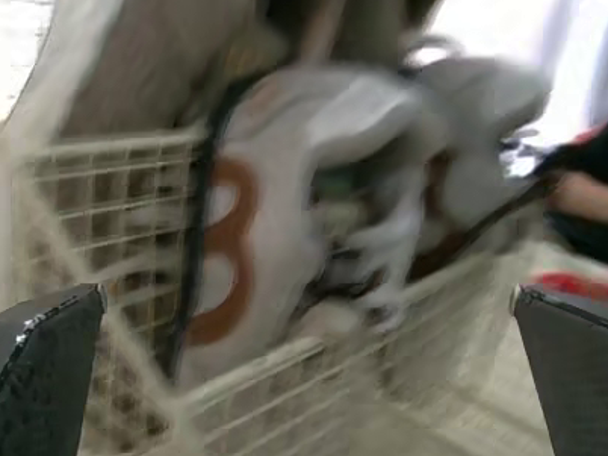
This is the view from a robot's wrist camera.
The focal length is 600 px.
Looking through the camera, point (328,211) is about 19.7 centimeters away.
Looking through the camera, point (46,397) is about 7.2 centimeters away.
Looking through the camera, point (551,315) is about 9.3 centimeters away.
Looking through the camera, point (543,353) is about 9.4 centimeters away.
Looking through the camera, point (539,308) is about 9.6 centimeters away.
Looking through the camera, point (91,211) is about 20.1 centimeters away.
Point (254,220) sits 17.7 centimeters from the camera.
